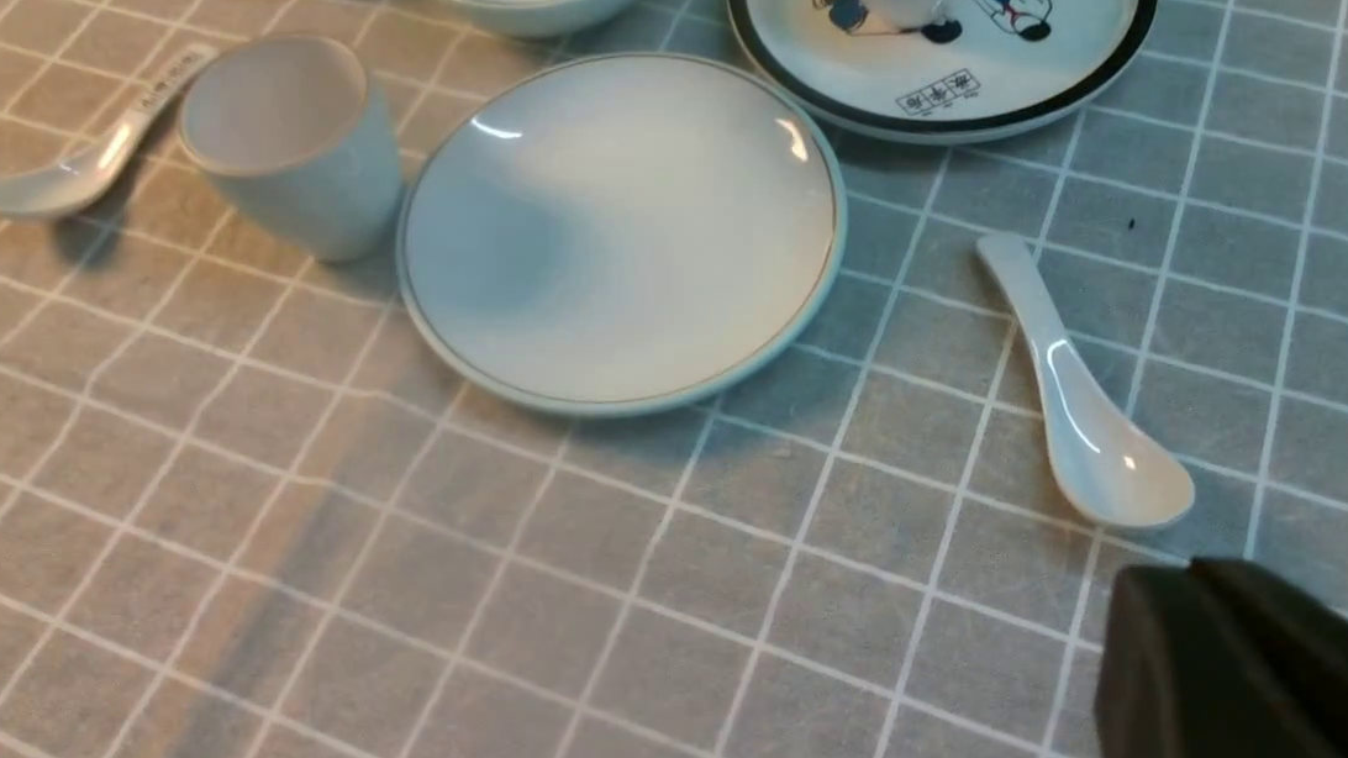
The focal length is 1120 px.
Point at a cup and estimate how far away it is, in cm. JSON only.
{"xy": [284, 122], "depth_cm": 42.9}
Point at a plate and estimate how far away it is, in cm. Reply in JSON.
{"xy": [624, 225], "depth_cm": 46.5}
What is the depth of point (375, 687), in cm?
37.8
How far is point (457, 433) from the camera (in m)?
0.426
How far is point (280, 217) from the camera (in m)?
0.429
